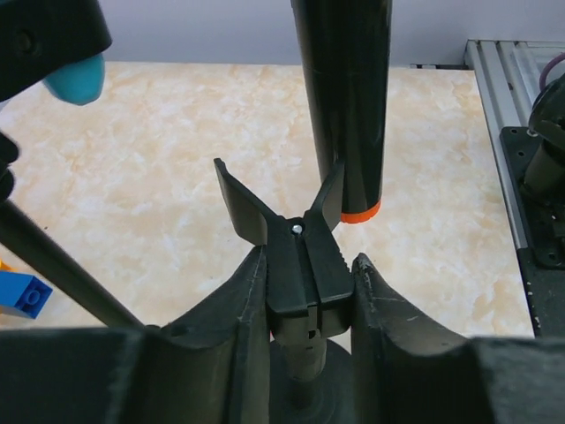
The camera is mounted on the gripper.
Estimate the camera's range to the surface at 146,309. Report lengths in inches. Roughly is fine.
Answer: 15in
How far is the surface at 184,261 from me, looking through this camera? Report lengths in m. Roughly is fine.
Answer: 0.40m
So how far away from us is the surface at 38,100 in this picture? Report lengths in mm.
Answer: 612mm
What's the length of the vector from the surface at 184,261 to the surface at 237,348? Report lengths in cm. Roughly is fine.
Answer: 34cm
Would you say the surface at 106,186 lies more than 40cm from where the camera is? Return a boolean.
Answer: true
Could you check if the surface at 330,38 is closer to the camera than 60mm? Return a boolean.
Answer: false
